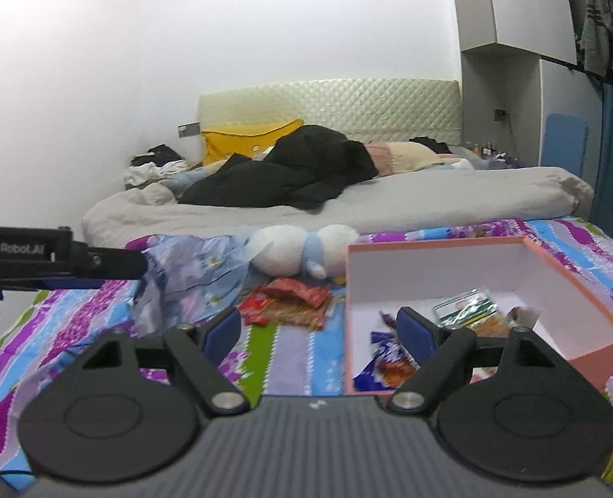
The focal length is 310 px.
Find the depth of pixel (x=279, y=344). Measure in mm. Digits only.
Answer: 466
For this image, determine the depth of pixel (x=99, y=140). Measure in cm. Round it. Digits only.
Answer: 145
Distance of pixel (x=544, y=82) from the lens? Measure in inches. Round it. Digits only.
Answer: 51
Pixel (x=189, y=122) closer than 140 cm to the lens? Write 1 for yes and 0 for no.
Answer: 0
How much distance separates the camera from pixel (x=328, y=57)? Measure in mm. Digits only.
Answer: 1797
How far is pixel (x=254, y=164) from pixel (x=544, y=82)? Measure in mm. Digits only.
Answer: 1868
